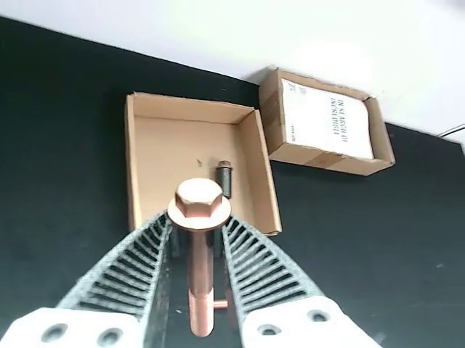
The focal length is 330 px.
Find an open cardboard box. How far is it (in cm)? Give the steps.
Position in the image: (156, 155)
Edge pixels: (126, 160), (270, 165)
Apparent size = sqrt((270 - 126)^2 + (165 - 160)^2) = 144 px
True size: about 19.3 cm
Depth = focal length * true size / apparent size = 330 * 19.3 / 144 = 44.2 cm
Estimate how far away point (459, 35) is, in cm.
49.7
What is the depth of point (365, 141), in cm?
56.9
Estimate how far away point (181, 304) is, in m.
0.385
